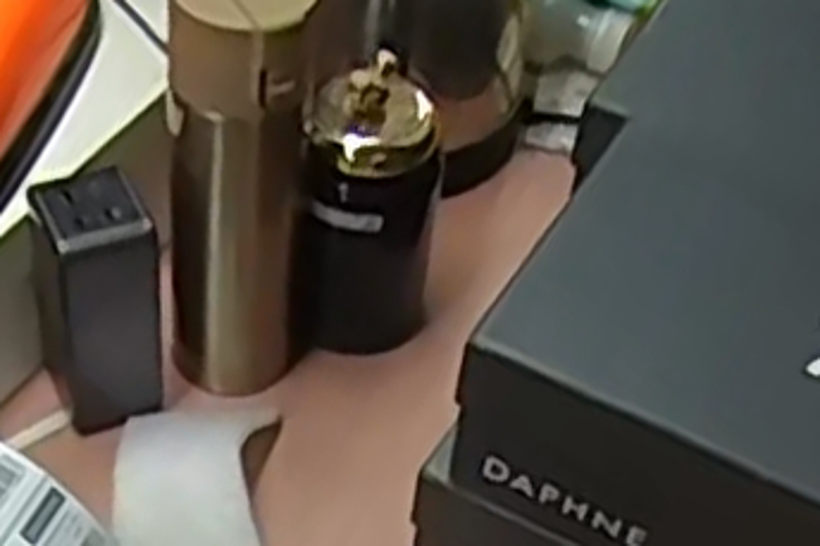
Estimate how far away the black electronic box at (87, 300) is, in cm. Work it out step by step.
Edges: (87, 168), (113, 427)
Physical size ≈ 12.6 cm
Size in pixels = √((113 - 87)² + (427 - 168)²) = 260 px
Focal length ≈ 1540 px
Depth = focal length · physical size / size in pixels = 1540 · 12.6 / 260 = 74.6 cm
